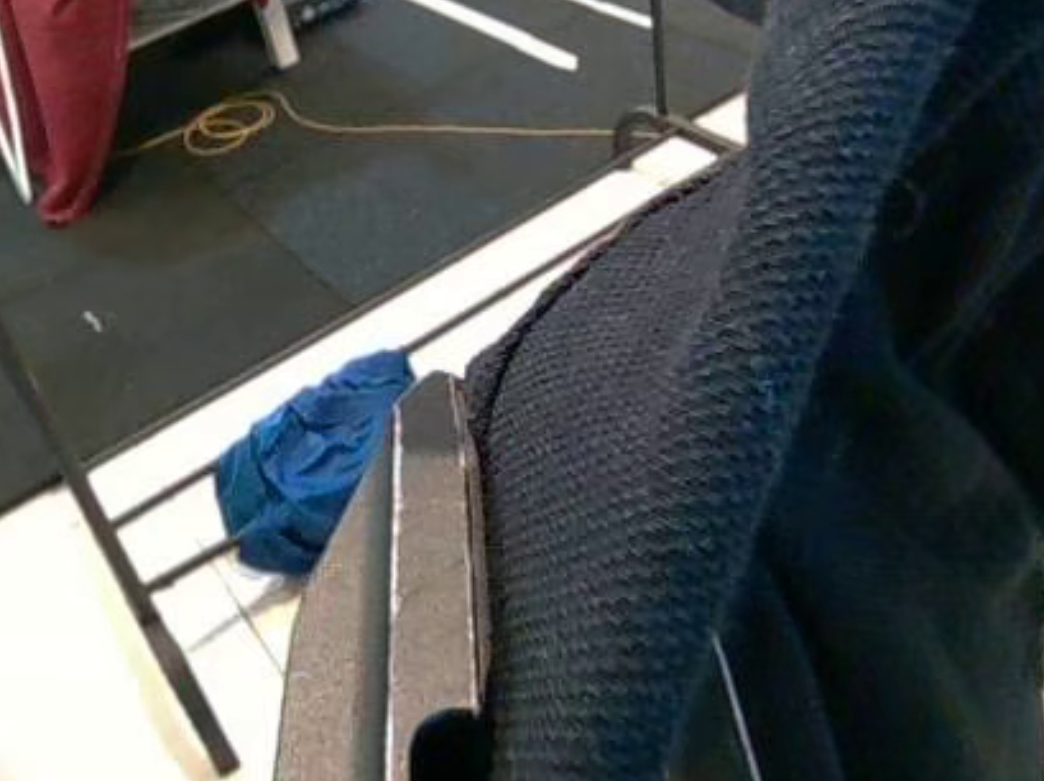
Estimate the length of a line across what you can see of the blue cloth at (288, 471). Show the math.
Actual size: about 25.2 cm
Opposite edges: (240, 560), (349, 361)
Apparent size = sqrt((349 - 240)^2 + (560 - 361)^2) = 227 px
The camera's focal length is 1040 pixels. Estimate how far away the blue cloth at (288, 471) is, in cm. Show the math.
Distance = focal length * actual size / apparent size = 1040 * 25.2 / 227 = 115.5 cm
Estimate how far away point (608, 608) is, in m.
0.061
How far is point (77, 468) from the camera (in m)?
0.905
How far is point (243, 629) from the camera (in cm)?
111.7
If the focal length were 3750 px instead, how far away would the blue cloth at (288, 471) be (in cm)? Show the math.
Distance = focal length * actual size / apparent size = 3750 * 25.2 / 227 = 416.3 cm
